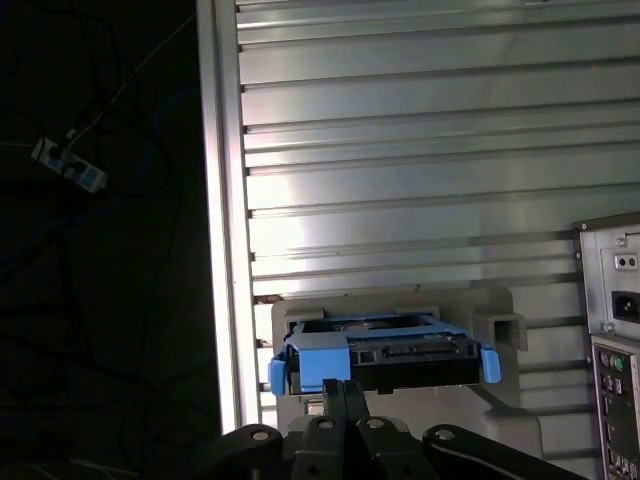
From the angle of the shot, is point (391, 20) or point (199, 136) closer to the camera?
point (391, 20)

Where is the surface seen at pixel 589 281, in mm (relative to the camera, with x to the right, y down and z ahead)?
(240, 32, 349)

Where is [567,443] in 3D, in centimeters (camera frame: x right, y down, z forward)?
(22.4, 17.9, 35.4)

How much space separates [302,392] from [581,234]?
29.9 centimetres

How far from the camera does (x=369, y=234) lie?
366 mm

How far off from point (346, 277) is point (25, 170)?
127.3cm

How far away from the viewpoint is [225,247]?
36.6 cm

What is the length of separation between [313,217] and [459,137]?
15.6cm

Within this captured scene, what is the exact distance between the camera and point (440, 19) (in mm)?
374

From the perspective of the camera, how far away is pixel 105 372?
118.1 cm

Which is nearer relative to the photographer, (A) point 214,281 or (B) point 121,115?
(A) point 214,281

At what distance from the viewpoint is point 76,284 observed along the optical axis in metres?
1.190

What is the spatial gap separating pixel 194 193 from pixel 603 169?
1.067m

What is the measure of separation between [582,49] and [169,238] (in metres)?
1.104

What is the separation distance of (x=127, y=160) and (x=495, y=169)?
1.148m

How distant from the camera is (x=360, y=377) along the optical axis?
0.206 metres

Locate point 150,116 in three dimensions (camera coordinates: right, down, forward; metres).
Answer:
(-0.525, -0.399, 1.217)

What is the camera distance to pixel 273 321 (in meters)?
0.356

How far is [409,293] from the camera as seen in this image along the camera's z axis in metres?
0.362

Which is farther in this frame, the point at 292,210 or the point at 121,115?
the point at 121,115

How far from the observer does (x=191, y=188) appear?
1.209 m
